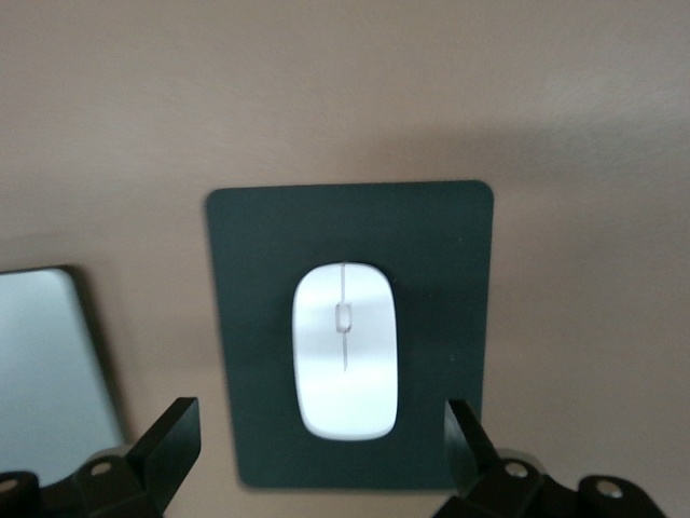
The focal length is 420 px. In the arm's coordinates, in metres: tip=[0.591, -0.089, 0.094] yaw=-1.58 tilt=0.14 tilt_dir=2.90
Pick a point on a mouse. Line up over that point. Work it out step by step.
Mouse: pixel (345, 352)
Going straight down, the gripper lands at: (334, 345)
Gap right in the image ≈ 0.006 m
Gap up in the image ≈ -0.004 m
Image right, in the arm's axes = (cos(yaw), sin(yaw)) = (cos(-1.58), sin(-1.58)) = (-0.009, -1.000)
Image up, in the arm's axes = (-sin(yaw), cos(yaw)) = (1.000, -0.009)
Move = gap right * image right + gap up * image up = 0.006 * (-0.009, -1.000) + (-0.004) * (1.000, -0.009) = (-0.004, -0.006) m
Target = tip + move = (0.591, -0.089) + (-0.004, -0.006) = (0.587, -0.095) m
Distance to move = sqrt((-0.004)^2 + (-0.006)^2) = 0.007 m
Lined up before moving (within 0.02 m)? 0.007 < 0.02, so yes
